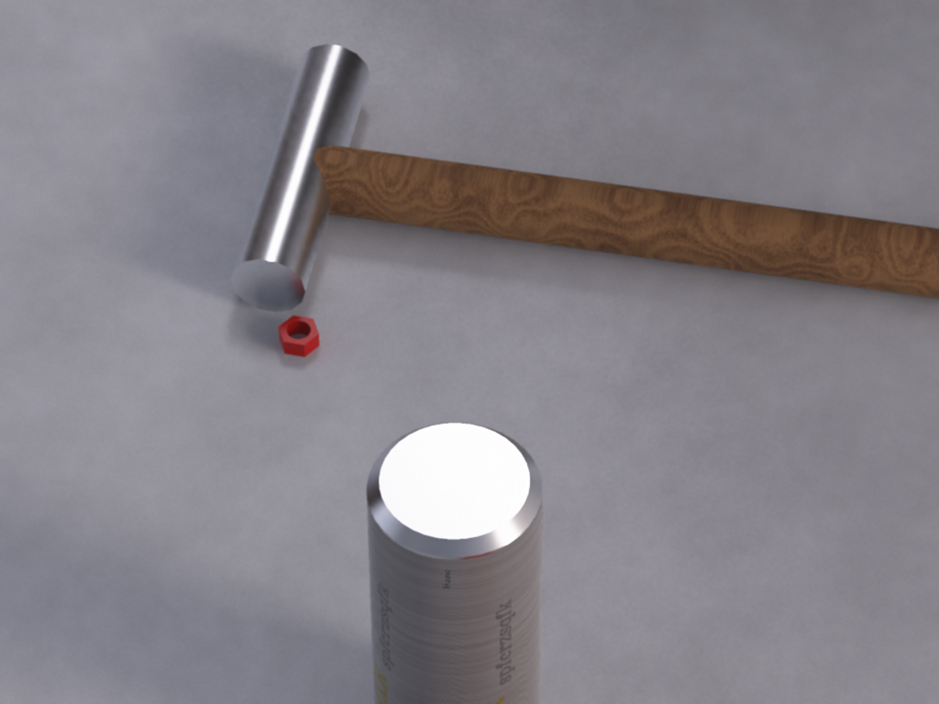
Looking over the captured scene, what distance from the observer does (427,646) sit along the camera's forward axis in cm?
126.9

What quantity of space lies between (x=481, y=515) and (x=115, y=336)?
268 millimetres

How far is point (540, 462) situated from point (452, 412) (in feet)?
0.124

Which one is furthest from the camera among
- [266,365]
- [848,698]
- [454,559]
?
[266,365]

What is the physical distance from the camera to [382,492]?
1246 mm

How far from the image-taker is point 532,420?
1.442 meters

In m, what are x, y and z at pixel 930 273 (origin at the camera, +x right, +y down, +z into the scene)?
(0.162, -0.028, 1.461)

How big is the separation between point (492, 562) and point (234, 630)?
0.167 m

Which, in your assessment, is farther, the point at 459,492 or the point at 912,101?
the point at 912,101

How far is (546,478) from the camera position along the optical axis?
1.425m

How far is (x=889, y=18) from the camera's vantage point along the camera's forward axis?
5.167 ft

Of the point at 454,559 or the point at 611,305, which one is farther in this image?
the point at 611,305

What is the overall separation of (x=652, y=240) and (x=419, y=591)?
26.4cm

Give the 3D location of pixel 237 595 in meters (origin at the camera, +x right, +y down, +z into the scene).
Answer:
(-0.078, 0.081, 1.391)

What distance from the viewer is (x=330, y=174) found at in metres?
1.489

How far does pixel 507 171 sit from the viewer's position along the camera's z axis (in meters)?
1.488

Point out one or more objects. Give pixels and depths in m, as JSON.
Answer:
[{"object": "hammer", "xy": [533, 208], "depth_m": 1.479}]

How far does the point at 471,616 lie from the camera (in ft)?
4.122
